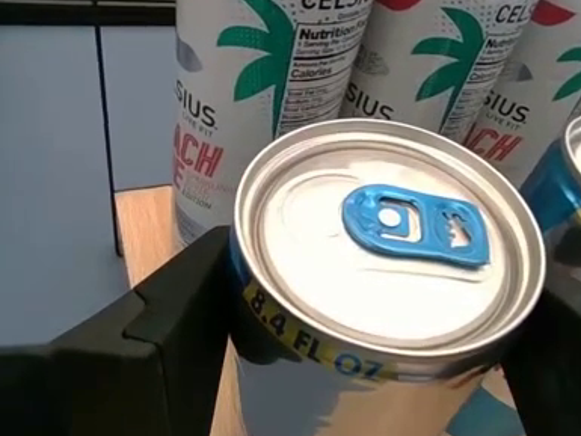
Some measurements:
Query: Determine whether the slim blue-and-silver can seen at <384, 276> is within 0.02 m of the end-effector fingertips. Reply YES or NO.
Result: NO
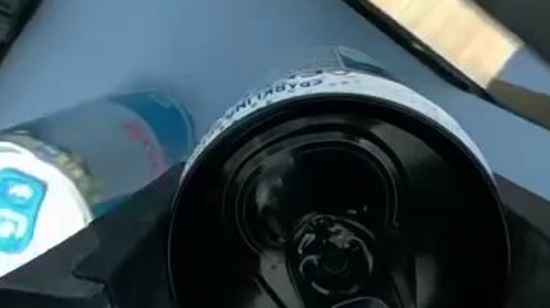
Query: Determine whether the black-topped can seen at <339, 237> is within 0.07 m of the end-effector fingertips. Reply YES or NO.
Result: YES
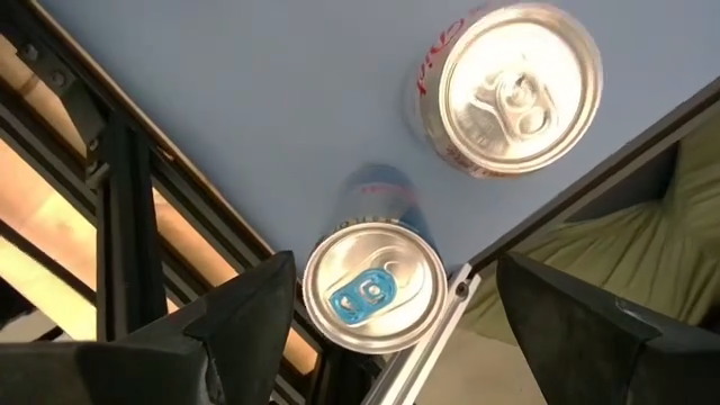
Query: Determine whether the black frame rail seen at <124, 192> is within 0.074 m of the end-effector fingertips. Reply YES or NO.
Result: NO
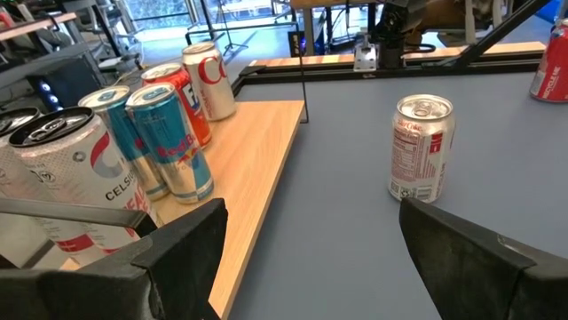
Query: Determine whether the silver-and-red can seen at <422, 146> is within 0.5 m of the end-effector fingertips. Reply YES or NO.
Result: YES
